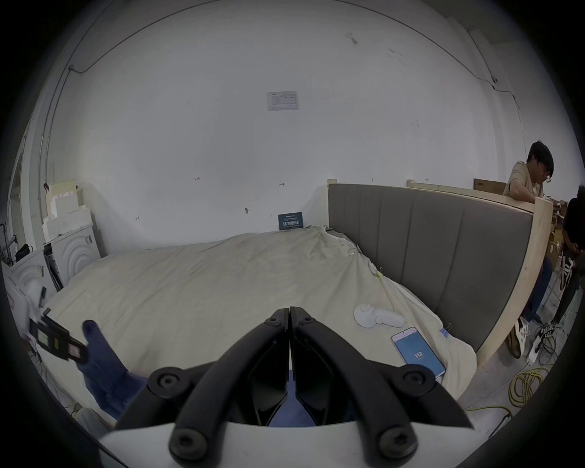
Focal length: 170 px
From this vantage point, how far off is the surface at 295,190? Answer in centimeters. Roughly 122.0 centimeters.
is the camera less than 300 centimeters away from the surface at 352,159 Yes.
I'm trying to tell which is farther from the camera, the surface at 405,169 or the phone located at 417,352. The surface at 405,169.
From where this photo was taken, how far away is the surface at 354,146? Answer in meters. Roughly 1.182 meters.
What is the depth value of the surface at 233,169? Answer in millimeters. Roughly 1112 millimeters.
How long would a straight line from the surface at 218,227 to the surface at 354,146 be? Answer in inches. Roughly 47.6 inches.
